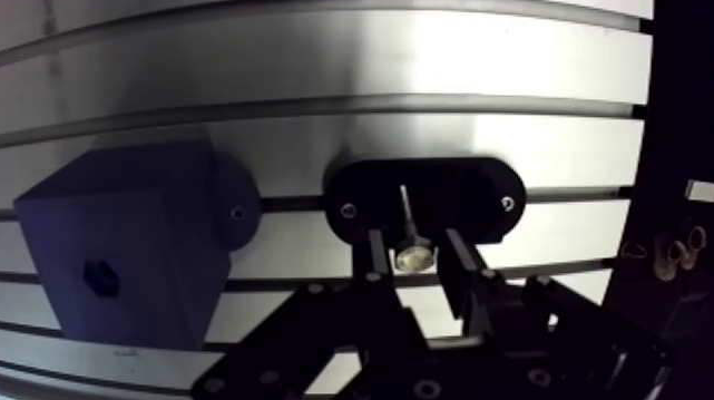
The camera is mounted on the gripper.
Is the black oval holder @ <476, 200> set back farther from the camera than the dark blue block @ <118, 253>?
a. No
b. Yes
b. Yes
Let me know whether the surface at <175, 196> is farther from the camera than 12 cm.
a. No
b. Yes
b. Yes
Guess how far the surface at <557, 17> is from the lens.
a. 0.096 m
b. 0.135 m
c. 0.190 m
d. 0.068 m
c. 0.190 m
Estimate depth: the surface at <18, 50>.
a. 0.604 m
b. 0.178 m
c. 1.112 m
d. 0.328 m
b. 0.178 m
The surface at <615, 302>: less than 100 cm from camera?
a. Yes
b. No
b. No
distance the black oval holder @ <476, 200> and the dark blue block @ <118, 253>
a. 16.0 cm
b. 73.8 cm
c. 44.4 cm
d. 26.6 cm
a. 16.0 cm
